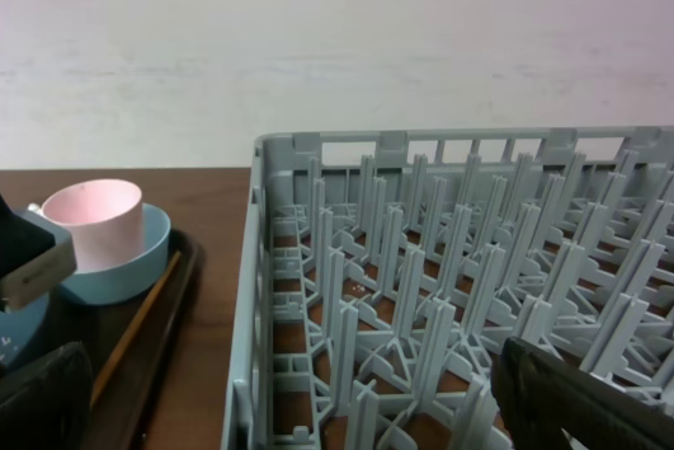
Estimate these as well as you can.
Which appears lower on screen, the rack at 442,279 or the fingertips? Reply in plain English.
The fingertips are lower in the shot.
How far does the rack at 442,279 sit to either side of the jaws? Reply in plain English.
The lateral move that lines the hand up with the rack at 442,279 is 12.7 centimetres right.
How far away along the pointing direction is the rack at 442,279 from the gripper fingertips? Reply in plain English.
Depth-wise, along the approach, the rack at 442,279 lies in front of the fingers by 21.9 centimetres.
